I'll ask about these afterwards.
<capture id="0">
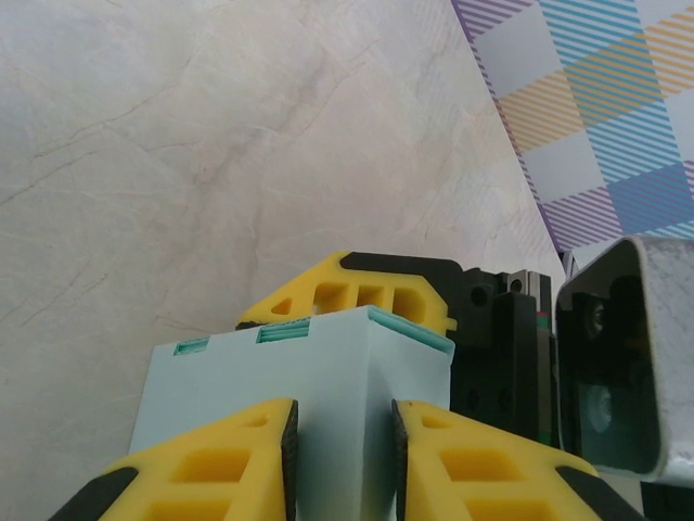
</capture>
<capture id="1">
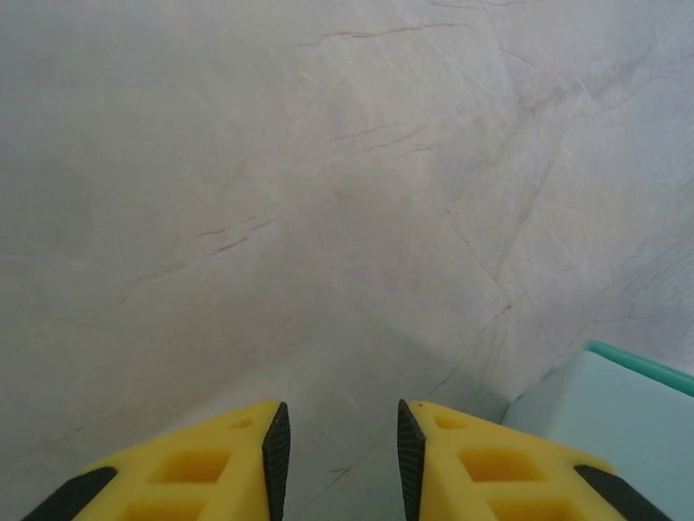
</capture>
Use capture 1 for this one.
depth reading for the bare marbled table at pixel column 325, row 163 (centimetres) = 11.7
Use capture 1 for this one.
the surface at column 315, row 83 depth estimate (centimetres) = 11.3
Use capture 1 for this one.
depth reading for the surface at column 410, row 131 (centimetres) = 13.6
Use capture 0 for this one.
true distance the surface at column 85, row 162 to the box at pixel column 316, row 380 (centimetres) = 12.1
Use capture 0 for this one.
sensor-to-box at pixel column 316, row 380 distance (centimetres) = 9.7
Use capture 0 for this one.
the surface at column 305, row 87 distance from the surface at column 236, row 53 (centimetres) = 4.9
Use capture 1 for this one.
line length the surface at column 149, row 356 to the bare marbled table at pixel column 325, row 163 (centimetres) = 6.6
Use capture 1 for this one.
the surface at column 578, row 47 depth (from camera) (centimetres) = 19.6
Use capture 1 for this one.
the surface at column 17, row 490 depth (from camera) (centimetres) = 8.1
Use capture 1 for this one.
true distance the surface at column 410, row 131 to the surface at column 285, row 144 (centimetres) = 4.6
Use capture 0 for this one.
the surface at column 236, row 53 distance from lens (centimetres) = 22.1
